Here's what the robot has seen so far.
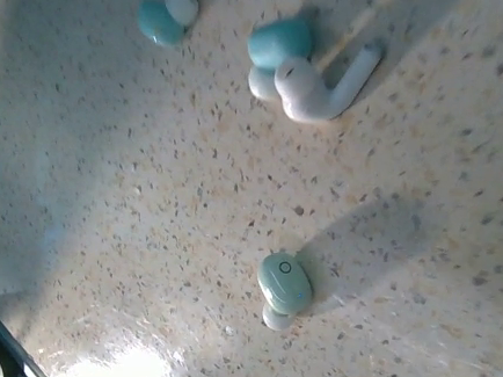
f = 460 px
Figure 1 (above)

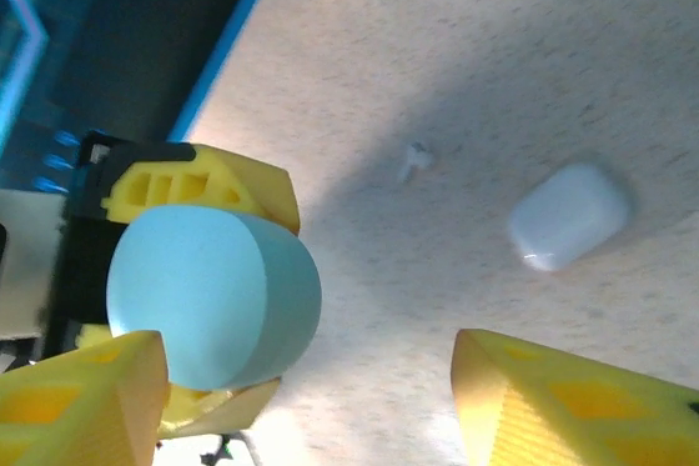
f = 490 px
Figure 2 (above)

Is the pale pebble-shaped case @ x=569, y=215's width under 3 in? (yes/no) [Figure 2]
Yes
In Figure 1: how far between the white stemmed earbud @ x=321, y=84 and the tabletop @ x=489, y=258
2.7 in
